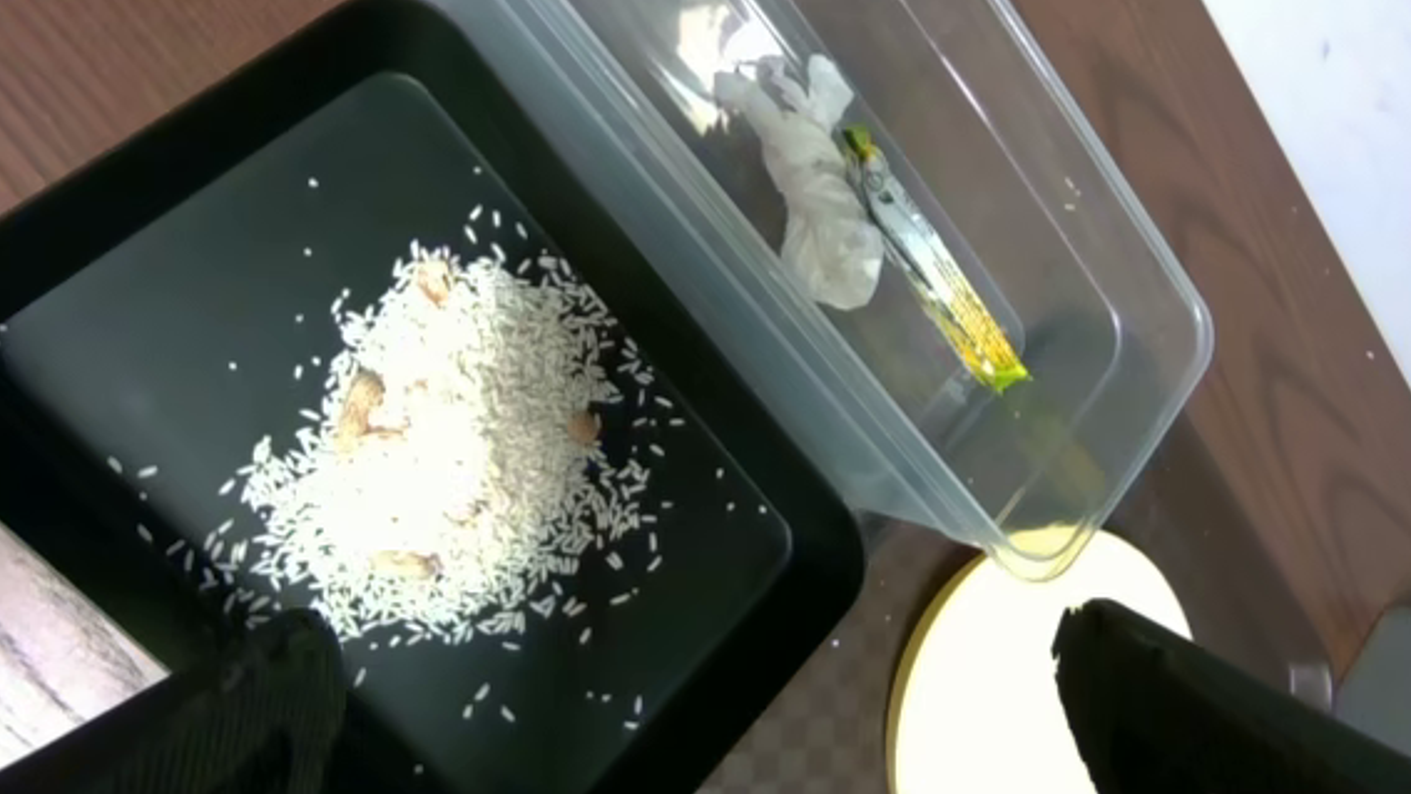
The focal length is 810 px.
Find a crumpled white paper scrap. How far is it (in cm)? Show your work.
Location: (817, 163)
Opposite edges: (769, 57), (868, 302)
Apparent size = sqrt((868 - 769)^2 + (302 - 57)^2) = 264 px
Actual size ≈ 10.7 cm
Distance = focal length * actual size / apparent size = 810 * 10.7 / 264 = 32.8 cm
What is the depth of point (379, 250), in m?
0.283
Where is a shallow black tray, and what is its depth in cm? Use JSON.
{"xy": [115, 262], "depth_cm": 25.4}
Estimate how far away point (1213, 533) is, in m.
0.444
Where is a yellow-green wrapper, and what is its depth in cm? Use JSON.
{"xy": [949, 309], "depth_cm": 33.4}
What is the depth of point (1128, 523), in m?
0.419
